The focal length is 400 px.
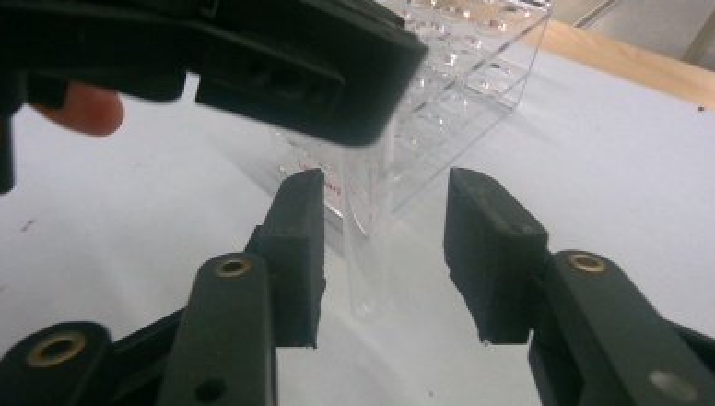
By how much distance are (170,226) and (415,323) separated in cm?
14.3

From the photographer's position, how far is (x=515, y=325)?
79 millimetres

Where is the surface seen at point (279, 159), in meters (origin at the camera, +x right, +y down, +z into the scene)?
(-0.048, -0.027, 0.248)

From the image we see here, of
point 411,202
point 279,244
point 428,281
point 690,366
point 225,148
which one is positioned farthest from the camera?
point 225,148

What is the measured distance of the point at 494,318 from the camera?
0.079 metres

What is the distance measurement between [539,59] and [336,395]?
30.0cm

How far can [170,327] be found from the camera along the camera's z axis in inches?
2.78

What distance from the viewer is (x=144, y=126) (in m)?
0.278

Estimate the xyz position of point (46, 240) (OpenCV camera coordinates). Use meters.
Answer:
(-0.170, 0.021, 0.217)

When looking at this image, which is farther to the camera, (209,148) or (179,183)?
(209,148)

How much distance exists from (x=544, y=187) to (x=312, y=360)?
0.544ft

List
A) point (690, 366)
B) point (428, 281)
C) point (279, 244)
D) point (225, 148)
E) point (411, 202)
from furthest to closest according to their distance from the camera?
point (225, 148) → point (411, 202) → point (428, 281) → point (279, 244) → point (690, 366)

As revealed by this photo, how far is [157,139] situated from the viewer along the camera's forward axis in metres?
0.270

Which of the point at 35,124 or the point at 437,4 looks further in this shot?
the point at 35,124

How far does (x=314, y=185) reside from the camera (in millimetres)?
100

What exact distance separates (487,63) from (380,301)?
131mm

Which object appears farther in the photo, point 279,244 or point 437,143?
point 437,143

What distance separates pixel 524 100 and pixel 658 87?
142mm

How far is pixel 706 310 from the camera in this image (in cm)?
18.8

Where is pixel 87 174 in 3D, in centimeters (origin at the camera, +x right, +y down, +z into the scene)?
(-16.9, -1.8, 24.9)

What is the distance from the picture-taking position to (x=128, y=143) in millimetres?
267

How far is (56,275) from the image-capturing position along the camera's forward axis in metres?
0.203

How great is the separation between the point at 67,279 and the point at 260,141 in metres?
0.133
